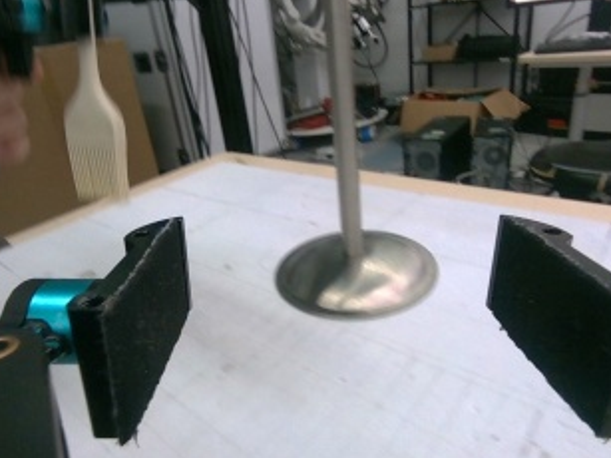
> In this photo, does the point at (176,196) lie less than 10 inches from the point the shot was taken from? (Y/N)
N
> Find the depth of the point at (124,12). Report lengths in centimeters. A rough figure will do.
Its depth is about 219 centimeters.
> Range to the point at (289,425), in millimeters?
I'd estimate 261 millimeters.
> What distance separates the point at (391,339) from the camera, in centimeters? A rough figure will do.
32 centimeters, roughly.
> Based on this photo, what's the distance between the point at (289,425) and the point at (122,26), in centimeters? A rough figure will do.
249 centimeters or so.
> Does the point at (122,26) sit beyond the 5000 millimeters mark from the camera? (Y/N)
N
